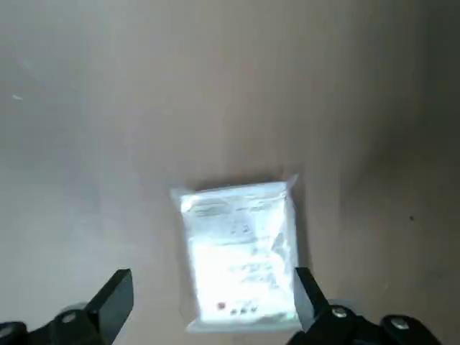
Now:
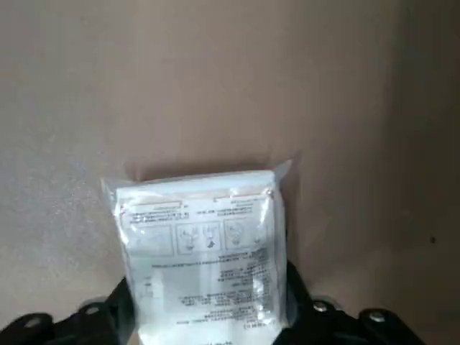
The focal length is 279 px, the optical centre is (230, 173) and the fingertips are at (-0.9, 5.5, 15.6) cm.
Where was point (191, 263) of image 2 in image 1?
[233, 242]
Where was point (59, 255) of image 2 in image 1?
[143, 248]
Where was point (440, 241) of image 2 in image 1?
[417, 219]
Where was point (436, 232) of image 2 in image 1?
[415, 212]
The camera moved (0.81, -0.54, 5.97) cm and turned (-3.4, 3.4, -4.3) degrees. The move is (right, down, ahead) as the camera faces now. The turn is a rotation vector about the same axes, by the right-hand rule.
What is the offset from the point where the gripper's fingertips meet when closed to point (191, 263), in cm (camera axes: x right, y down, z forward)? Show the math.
Match in image 1: (233, 242)
Lens distortion: small
Without the rotation = (233, 242) rotated by (3.4, -3.4, 4.3) degrees = (212, 224)
Parallax in y = 224 - 263 = -39 px
Pixels from centre = 224 - 173 = 51 px
Depth = (focal length * move down - pixels from centre * move ahead) / parallax = (279 * (-0.54) - 51 * 5.97) / (-39) = (-150.66 - 304.47) / (-39) = -455.13 / (-39) = 11.7 cm
Right of the camera = (x - centre x) * depth / focal length = (191 - 230) * 11.7 / 279 = -1.6 cm
Down from the camera = (y - centre y) * depth / focal length = (263 - 173) * 11.7 / 279 = 3.8 cm
Offset = (right, down, depth) - fingertips = (-1.6, 3.8, 11.7) - (-0.9, 5.5, 15.6) = (-0.7, -1.7, -3.9) cm
Between the fingers? no
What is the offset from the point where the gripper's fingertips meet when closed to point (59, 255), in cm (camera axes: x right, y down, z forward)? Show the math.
Match in image 1: (143, 248)
Lens distortion: small
Without the rotation = (143, 248) rotated by (3.4, -3.4, 4.3) degrees = (121, 225)
Parallax in x = 121 - 59 = 62 px
Pixels from centre = 121 - 230 = -109 px
Depth = (focal length * move right - pixels from centre * move ahead) / parallax = (279 * 0.81 - (-109) * 5.97) / 62 = (225.99 - (-650.73)) / 62 = 876.72 / 62 = 14.1 cm
Right of the camera ≈ -8.8 cm
Down from the camera ≈ 4.2 cm
Offset = (right, down, depth) - fingertips = (-8.8, 4.2, 14.1) - (-0.9, 5.5, 15.6) = (-7.9, -1.3, -1.5) cm
Between the fingers? no
